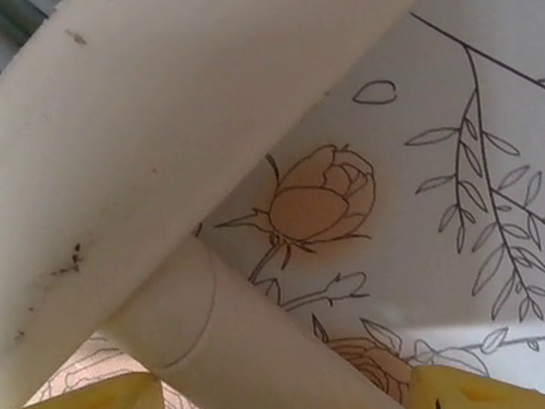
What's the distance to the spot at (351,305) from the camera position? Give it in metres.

0.105 metres

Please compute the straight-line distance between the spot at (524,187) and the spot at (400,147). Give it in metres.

0.023 metres

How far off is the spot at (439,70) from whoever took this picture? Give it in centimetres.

9.3 centimetres

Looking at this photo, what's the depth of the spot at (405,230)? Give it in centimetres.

10.1 centimetres

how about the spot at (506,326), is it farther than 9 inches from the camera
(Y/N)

N

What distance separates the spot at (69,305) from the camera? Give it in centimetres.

6.9 centimetres

